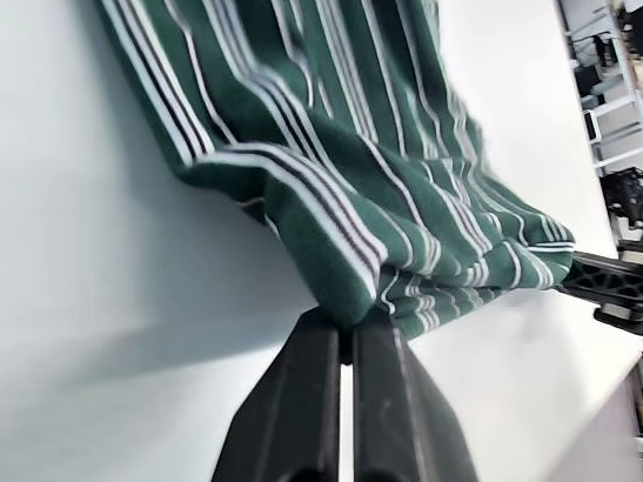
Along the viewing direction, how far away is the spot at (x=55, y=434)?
8 centimetres
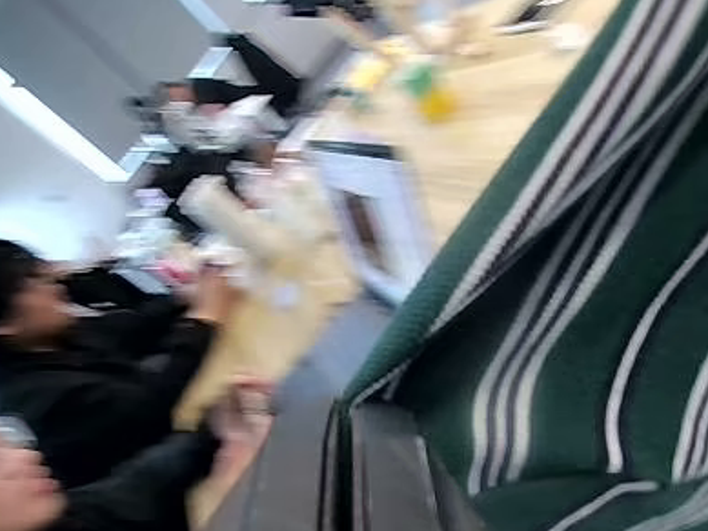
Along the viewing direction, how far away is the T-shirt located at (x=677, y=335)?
12 centimetres
